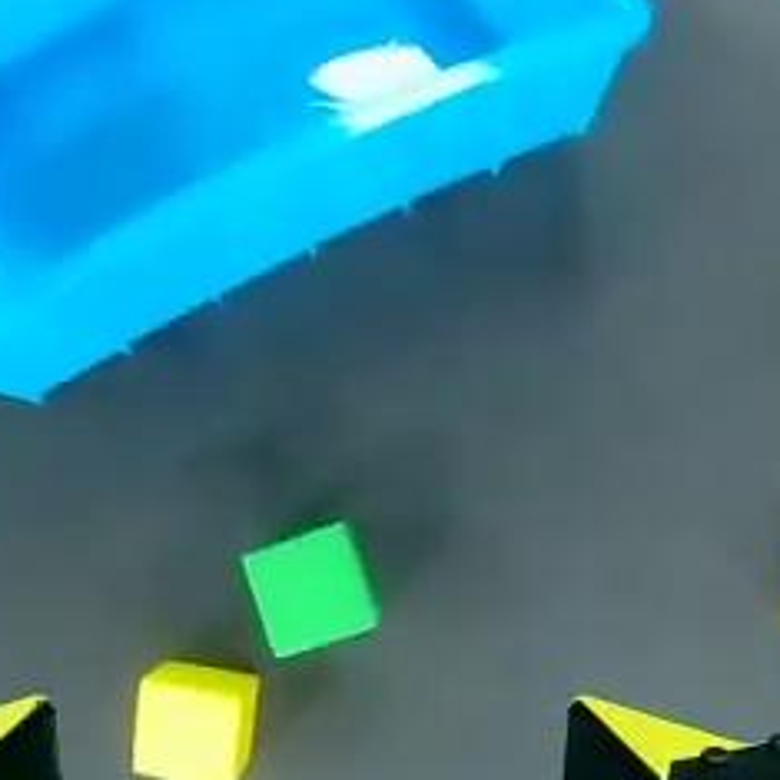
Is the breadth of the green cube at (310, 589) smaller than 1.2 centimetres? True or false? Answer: false
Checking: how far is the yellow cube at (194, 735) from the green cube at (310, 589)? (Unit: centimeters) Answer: roughly 5.3 centimetres
